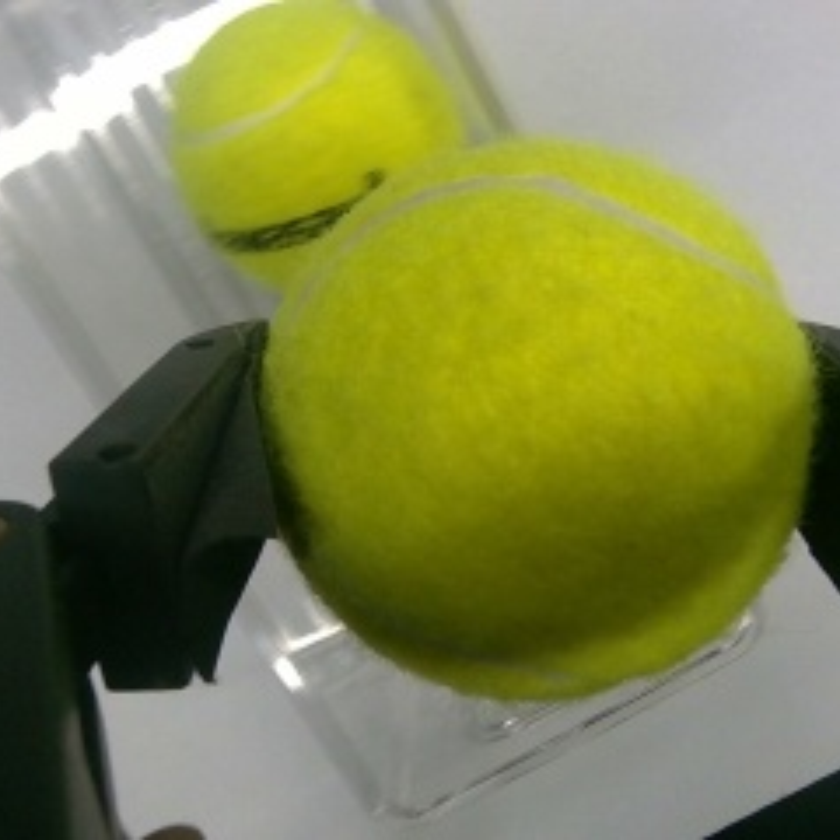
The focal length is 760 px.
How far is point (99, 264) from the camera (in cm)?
21.5
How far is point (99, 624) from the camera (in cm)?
7.6
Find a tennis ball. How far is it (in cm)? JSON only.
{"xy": [537, 365], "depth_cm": 7.9}
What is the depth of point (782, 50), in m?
0.22
